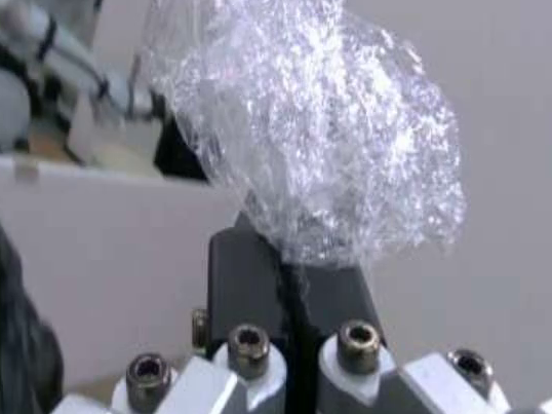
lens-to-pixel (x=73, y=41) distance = 106.3 centimeters
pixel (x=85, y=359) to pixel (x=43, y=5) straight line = 60.1 centimeters
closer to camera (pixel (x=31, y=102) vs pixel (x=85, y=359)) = pixel (x=85, y=359)
